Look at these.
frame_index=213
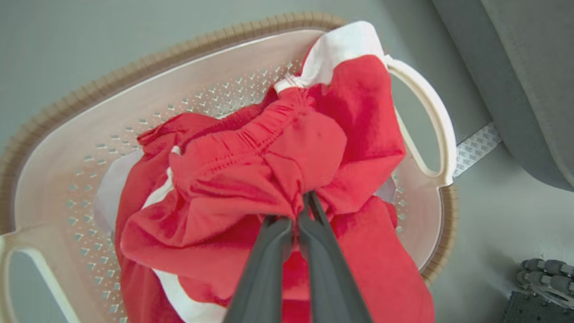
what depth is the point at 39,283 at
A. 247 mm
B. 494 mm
A.

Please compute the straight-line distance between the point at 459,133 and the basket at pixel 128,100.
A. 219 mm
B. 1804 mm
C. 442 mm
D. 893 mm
C.

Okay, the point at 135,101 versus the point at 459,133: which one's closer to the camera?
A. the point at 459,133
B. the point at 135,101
B.

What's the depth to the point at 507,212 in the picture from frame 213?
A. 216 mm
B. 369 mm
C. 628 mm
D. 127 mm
B.

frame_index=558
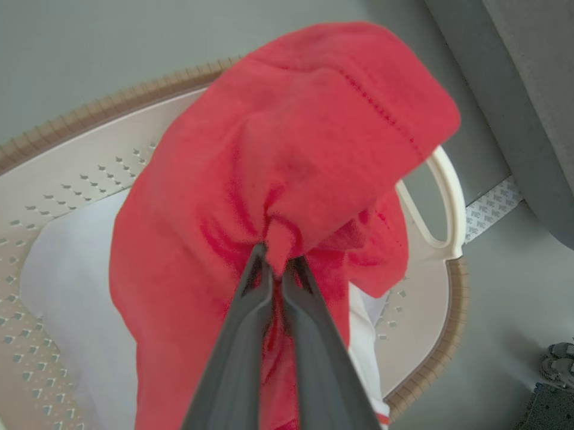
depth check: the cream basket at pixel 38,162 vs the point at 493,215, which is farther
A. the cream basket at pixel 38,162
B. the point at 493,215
B.

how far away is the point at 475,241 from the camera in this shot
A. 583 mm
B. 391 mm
B.

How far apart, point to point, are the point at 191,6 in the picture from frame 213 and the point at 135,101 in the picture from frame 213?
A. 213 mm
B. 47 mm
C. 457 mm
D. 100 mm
A.

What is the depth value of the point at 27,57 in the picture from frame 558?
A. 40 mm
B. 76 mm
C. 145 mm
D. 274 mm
D.

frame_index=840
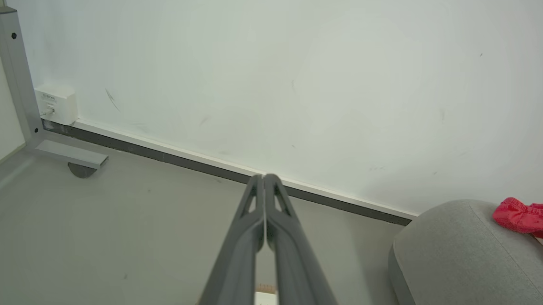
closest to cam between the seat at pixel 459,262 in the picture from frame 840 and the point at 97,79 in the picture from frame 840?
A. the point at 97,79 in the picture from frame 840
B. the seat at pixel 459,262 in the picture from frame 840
B.

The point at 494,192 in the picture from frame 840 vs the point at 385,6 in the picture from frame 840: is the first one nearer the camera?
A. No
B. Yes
A.

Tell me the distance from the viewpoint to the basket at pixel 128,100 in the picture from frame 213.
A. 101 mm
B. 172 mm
B.

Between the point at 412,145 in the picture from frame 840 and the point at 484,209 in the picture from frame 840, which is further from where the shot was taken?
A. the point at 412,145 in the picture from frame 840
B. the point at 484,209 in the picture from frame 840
A.

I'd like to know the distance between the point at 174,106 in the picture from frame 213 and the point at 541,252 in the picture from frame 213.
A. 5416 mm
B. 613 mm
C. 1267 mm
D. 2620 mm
B.

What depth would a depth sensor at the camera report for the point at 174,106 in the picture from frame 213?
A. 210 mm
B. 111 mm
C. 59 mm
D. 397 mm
A.

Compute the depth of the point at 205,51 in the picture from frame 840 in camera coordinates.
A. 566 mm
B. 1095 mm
A.

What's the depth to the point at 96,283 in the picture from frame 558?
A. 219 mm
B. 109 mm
A.

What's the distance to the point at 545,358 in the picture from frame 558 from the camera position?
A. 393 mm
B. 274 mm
A.

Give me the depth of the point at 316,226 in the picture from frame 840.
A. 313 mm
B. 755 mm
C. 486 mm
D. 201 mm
B.

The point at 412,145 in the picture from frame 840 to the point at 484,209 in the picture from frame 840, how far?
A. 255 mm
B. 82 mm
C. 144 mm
A.

